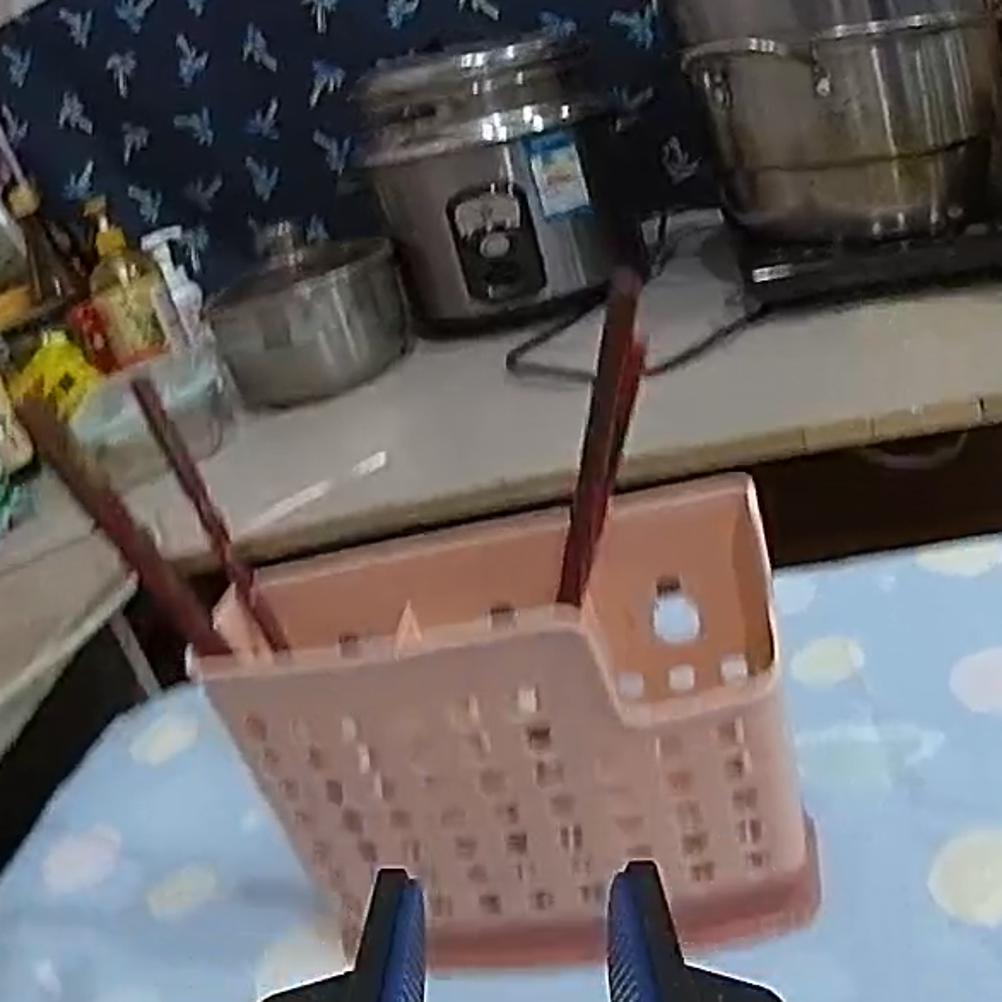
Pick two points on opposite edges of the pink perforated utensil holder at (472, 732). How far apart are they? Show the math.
True size ≈ 16.0 cm
Edge pixels: (467, 527), (542, 965)
Size in pixels = √((542 - 467)² + (965 - 527)²) = 444 px
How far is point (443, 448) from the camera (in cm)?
74.8
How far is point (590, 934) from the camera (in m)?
0.370
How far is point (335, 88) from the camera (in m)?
1.086
